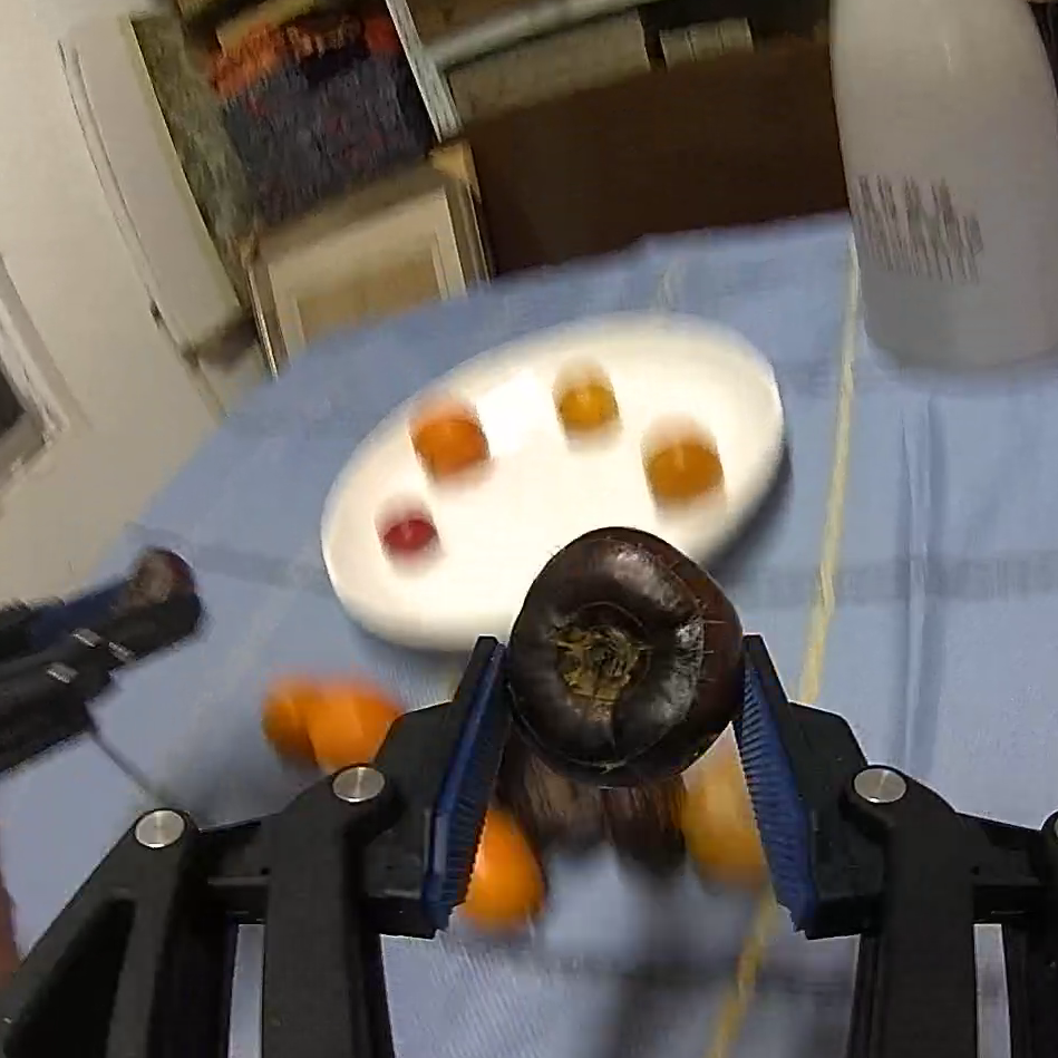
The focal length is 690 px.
distance from camera to the small orange fruit at 583,389? No need to be exact. Reply in plain English.
Answer:
Around 0.40 m.
What's the dark wrinkled fruit at 627,640's width? No need to be exact. Reply in plain English.
Answer:
Somewhere near 0.04 m.
What depth does the camera see the dark wrinkled fruit at 627,640 at? No need to be exact. Reply in plain English.
Answer:
The depth is 0.11 m.
